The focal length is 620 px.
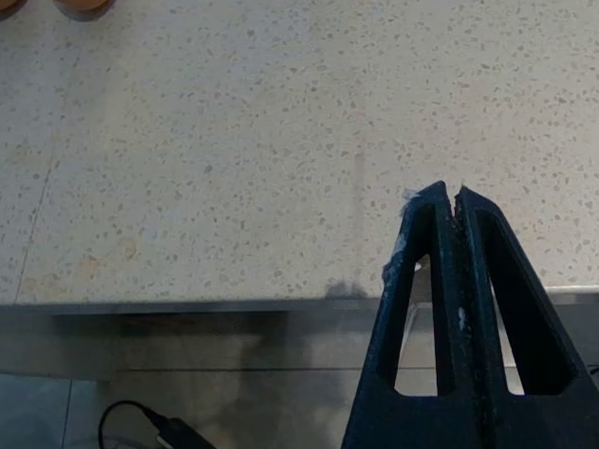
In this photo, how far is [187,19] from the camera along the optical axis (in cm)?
39.4

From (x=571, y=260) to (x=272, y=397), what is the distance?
95.3cm

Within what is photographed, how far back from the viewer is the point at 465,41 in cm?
34.9

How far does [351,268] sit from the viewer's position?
32.5 cm

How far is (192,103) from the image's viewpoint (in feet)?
1.23

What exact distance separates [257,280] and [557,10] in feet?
0.76

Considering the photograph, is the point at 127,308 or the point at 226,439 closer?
the point at 127,308

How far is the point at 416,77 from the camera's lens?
34.9 centimetres

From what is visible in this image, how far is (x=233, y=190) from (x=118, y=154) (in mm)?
75

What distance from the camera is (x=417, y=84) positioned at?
0.35m

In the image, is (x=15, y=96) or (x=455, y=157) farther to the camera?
(x=15, y=96)

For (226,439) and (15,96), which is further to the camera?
(226,439)

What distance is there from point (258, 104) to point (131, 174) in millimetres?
83

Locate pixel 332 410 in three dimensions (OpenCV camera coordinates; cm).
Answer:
(6.5, 34.8, 114.8)

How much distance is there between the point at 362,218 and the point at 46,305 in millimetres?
181

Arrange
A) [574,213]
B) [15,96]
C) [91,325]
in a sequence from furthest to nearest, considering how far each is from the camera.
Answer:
[91,325]
[15,96]
[574,213]

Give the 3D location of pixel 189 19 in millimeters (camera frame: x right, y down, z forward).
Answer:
(-66, -127, 393)

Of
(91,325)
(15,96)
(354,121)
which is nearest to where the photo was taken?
(354,121)

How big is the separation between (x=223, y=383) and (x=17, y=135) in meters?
0.89

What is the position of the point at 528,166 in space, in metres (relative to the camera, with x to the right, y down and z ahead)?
(0.124, -0.032, 0.319)

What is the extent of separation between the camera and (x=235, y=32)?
0.38 meters

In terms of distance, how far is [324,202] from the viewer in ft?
1.11

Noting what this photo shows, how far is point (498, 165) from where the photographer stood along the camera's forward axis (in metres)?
0.32
